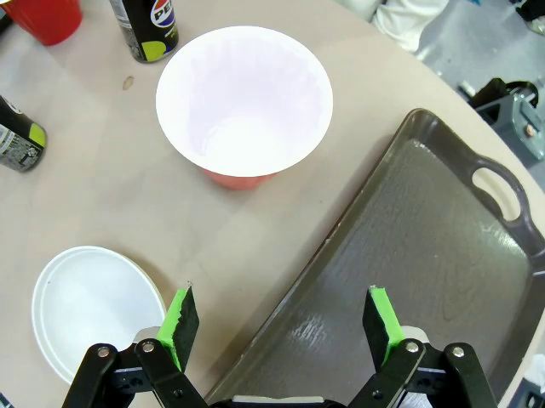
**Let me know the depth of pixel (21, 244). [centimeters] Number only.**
22.2

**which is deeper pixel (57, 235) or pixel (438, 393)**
pixel (57, 235)

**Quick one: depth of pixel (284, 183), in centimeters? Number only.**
26.3

